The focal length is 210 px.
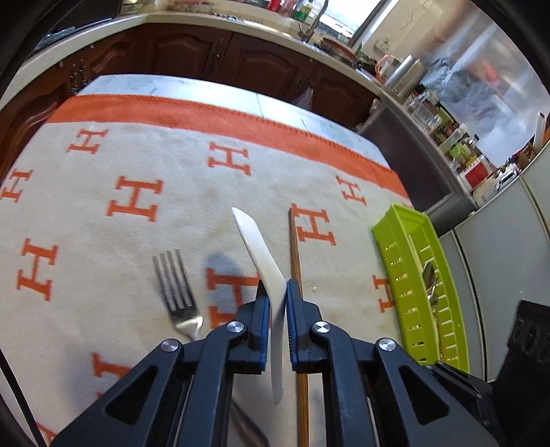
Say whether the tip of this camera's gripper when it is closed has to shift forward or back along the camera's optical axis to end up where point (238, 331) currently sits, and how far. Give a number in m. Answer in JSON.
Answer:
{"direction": "back", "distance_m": 0.057}

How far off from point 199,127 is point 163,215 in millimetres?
135

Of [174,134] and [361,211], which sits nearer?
[174,134]

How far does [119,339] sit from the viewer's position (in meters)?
0.10

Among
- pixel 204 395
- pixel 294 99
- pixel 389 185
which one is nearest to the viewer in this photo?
pixel 204 395

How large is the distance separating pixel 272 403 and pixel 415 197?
797 millimetres

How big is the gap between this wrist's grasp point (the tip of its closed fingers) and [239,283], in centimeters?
3.6

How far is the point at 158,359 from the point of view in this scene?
0.179 ft

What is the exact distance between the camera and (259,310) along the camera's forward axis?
0.09 metres

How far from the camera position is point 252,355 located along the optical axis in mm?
67

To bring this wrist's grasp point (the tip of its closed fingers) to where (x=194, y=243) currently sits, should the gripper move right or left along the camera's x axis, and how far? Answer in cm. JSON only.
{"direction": "left", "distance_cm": 6.1}

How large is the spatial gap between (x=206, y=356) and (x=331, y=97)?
104.1 cm

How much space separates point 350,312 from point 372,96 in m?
1.05

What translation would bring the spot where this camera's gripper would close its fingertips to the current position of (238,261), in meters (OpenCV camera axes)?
(-0.027, -0.012, 0.033)

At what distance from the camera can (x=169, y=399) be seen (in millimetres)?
43

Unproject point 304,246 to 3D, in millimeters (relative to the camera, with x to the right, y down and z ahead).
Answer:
(29, 12, 199)

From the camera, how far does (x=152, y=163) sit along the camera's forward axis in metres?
0.17

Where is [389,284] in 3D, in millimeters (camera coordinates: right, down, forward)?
(141, 62, 223)

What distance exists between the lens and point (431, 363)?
142 mm

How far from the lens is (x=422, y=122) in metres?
0.68

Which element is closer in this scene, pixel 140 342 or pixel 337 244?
pixel 140 342

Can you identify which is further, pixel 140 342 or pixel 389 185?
pixel 389 185

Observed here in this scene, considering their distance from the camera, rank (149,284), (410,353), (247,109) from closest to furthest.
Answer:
1. (149,284)
2. (410,353)
3. (247,109)

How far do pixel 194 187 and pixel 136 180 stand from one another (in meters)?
0.06

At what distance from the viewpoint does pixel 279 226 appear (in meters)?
0.20

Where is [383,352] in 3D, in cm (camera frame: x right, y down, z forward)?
(4.0, 4.4, 6.1)

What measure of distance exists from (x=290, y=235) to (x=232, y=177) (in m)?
0.08
